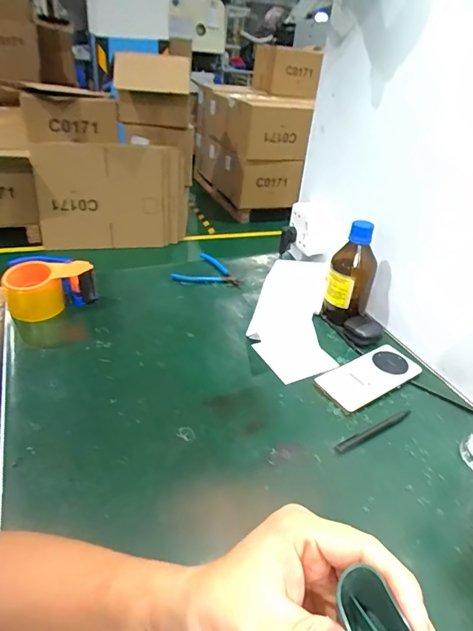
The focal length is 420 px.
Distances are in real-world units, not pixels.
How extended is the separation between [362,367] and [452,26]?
50.1 centimetres

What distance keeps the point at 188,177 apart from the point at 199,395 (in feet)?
6.763

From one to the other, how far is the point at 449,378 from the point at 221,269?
19.70 inches

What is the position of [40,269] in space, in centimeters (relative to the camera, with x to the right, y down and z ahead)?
(-34.0, -8.0, 72.7)

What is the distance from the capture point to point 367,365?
2.145ft

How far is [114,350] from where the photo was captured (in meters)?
0.669

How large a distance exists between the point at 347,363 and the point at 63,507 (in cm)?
43.7

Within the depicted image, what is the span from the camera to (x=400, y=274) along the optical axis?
0.745 m

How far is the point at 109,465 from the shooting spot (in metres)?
0.488

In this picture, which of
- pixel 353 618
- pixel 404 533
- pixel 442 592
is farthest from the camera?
pixel 404 533

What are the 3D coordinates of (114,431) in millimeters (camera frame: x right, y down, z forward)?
(-155, 146, 531)

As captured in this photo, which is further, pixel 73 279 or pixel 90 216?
pixel 90 216

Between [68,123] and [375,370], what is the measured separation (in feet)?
7.138

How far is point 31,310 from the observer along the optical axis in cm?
70.4

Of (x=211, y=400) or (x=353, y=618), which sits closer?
(x=353, y=618)

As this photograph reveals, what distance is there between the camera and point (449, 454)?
539mm

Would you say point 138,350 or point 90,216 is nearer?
point 138,350

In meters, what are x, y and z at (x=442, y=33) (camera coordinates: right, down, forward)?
(0.297, -0.406, 0.604)

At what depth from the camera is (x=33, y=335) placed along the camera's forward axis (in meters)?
0.680

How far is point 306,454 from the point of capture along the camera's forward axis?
51.8cm

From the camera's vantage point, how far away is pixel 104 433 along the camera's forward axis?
52.7cm

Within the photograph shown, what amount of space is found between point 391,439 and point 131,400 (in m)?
0.352

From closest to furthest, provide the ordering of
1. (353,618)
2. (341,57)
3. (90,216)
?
(353,618) < (341,57) < (90,216)
